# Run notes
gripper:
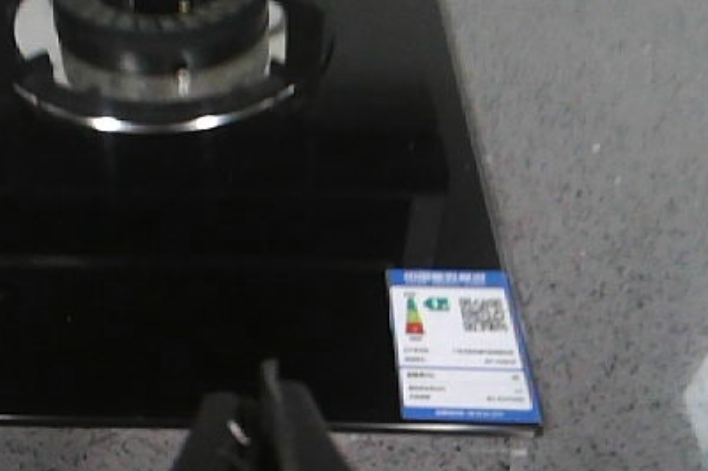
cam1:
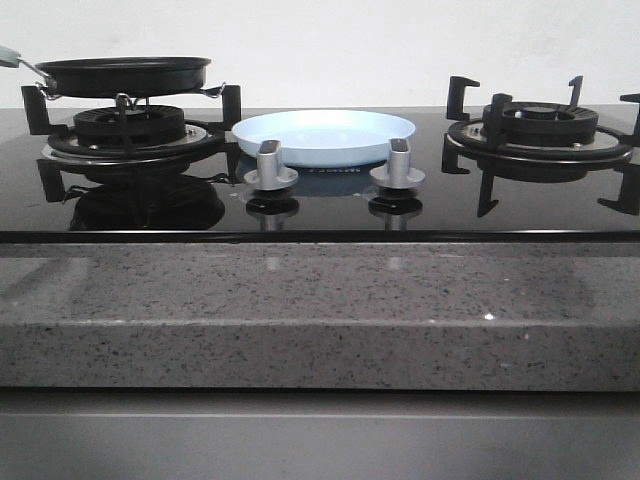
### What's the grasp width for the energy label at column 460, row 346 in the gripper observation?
~4.7 cm

